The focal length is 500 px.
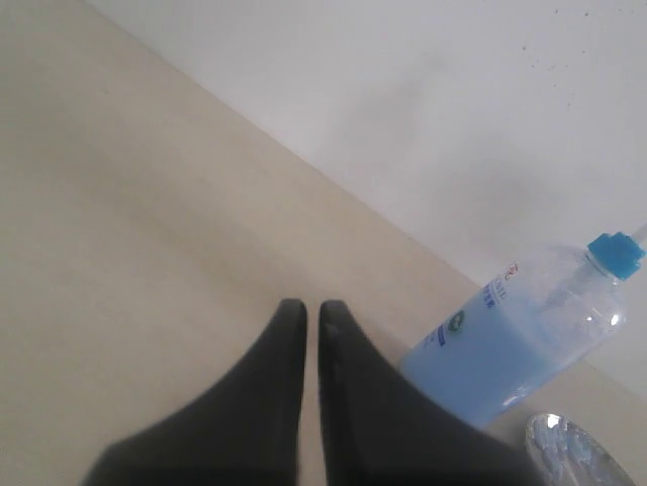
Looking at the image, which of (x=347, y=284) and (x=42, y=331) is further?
(x=347, y=284)

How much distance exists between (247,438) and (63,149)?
1.384ft

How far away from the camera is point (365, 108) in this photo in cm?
63.5

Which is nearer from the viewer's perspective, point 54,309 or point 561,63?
point 54,309

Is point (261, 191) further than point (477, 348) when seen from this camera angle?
Yes

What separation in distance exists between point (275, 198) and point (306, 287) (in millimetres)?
131

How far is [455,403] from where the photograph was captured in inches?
16.72

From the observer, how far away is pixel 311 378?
112 mm

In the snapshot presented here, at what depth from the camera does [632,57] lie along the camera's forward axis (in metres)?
0.558

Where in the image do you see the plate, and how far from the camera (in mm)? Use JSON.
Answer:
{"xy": [576, 452], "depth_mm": 510}

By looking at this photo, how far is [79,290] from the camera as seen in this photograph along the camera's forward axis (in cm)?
32.7

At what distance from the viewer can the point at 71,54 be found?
1.762ft

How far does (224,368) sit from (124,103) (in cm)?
31.7

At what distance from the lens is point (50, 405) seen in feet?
0.867

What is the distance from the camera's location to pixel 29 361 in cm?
27.5

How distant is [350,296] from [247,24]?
1.149 ft

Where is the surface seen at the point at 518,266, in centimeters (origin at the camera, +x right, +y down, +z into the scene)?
(16.0, 3.8, 40.8)

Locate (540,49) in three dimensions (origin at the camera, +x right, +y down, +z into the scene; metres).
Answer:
(0.247, -0.193, 0.568)

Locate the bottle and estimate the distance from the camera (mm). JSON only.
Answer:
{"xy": [526, 337], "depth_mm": 383}
